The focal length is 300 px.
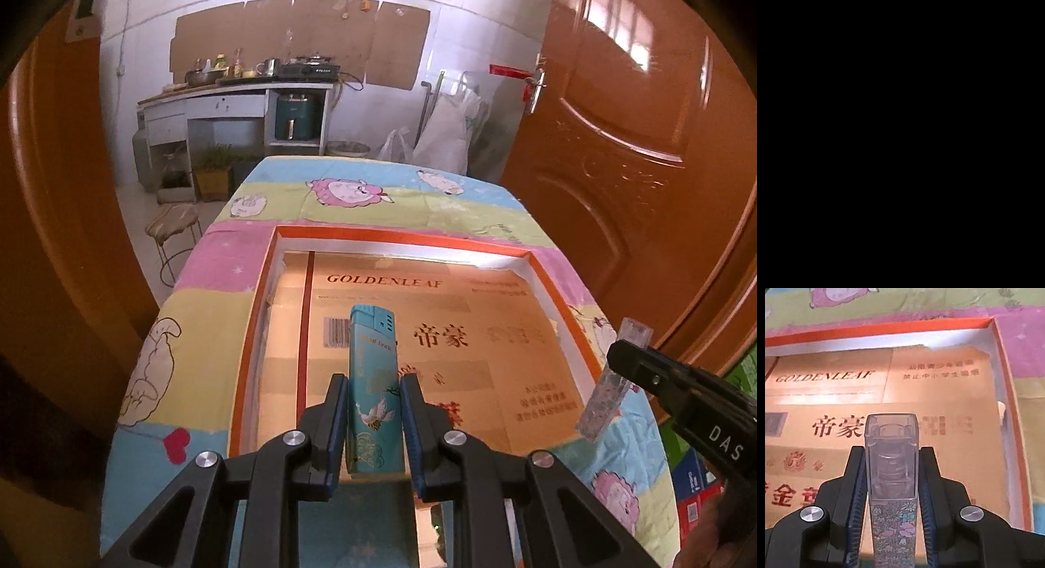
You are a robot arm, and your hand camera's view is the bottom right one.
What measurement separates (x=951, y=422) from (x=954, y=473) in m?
0.047

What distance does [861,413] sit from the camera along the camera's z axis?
0.274 m

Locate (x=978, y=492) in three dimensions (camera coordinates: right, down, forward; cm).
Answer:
(5.4, 4.9, 21.7)

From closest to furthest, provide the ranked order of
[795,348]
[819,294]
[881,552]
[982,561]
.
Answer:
[982,561]
[881,552]
[795,348]
[819,294]

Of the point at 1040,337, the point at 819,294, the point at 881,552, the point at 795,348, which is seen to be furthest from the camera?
the point at 819,294

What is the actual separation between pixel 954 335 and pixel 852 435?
147 millimetres

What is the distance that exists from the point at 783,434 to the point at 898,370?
0.130m

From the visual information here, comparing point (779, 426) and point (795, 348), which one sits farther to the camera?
point (795, 348)

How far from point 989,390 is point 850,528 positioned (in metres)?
0.216

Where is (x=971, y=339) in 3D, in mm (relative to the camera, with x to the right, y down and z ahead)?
(71, -91, 303)

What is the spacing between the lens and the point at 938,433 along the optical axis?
9.83 inches

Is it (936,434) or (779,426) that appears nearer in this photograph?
(936,434)

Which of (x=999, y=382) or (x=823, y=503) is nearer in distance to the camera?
(x=823, y=503)

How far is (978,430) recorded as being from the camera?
0.245 m

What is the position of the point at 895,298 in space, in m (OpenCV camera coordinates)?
(-0.013, -0.178, 0.395)

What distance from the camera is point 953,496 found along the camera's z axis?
88 millimetres

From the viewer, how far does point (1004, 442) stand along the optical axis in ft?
0.766

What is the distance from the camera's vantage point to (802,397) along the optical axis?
0.983 ft

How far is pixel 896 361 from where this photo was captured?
0.311 m

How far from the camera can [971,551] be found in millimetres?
72

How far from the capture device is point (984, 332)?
29.5 centimetres

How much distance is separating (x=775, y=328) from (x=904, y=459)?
1.245ft
